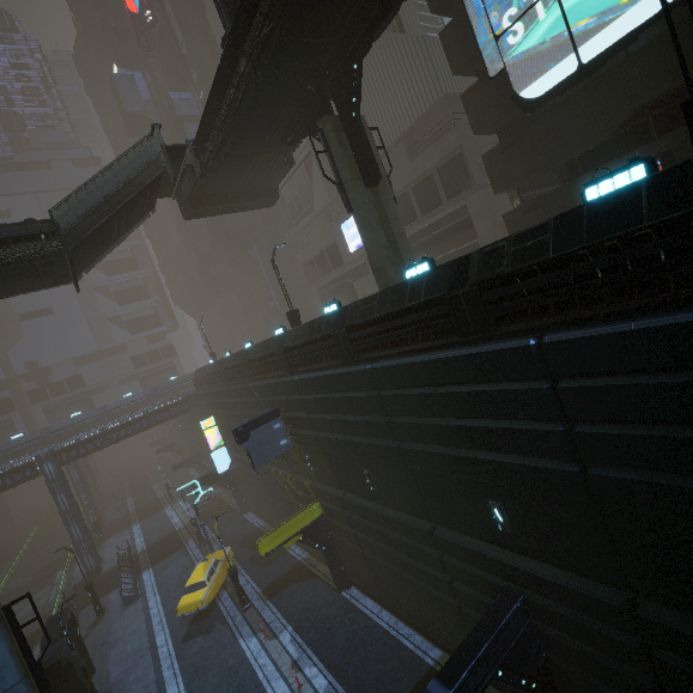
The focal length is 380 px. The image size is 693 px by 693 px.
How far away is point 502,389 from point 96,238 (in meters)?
18.7

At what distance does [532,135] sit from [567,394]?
13652mm

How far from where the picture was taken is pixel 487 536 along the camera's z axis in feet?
36.6

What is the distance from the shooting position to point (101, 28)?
60013 mm

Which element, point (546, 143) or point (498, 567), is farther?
point (546, 143)

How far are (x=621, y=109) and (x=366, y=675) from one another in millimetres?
23713

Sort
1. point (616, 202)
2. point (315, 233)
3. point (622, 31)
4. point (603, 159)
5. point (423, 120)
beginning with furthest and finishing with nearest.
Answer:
point (315, 233)
point (423, 120)
point (603, 159)
point (622, 31)
point (616, 202)

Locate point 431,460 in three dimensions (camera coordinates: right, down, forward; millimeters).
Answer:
(2596, 3429, 11653)

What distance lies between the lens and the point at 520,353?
26.1ft

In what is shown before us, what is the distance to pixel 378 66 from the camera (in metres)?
26.2

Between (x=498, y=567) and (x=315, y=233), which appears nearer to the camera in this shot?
(x=498, y=567)

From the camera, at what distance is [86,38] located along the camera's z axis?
6884 cm

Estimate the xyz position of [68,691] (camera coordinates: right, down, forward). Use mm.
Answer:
(-12771, 15865, 18542)

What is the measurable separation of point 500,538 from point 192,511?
1567 inches

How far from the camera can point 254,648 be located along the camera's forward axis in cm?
1958

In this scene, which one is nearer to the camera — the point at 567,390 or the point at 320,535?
the point at 567,390

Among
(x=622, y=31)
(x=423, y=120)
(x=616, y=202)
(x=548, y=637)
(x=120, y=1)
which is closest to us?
(x=616, y=202)

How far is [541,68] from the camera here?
1460cm

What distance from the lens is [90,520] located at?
47.9m

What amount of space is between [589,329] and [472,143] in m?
21.6

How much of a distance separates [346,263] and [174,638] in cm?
2998

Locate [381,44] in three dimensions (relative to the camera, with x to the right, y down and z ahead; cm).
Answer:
(240, -2058, 2541)

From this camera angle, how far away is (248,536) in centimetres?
3147
